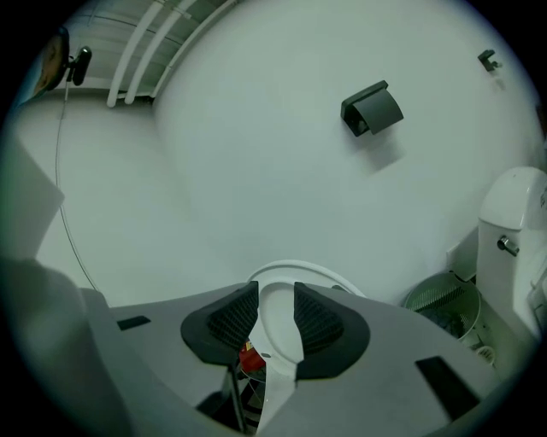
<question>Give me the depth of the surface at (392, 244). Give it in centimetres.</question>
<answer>41.6</answer>
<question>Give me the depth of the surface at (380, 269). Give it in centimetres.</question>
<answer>45.8</answer>
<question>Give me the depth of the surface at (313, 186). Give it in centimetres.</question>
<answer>49.5</answer>
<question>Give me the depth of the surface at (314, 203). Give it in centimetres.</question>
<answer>51.1</answer>
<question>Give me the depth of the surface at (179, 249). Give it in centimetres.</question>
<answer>70.4</answer>
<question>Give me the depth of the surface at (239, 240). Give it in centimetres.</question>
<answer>74.3</answer>
